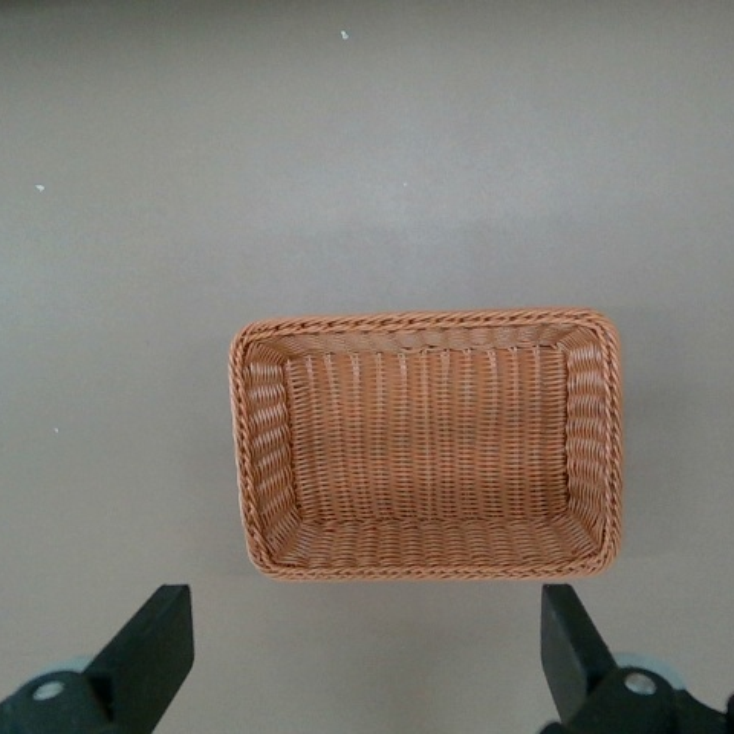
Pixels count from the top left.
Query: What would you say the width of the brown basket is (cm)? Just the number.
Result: 23.8
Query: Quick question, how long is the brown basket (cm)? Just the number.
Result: 33.6
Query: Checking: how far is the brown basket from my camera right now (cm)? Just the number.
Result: 58.5
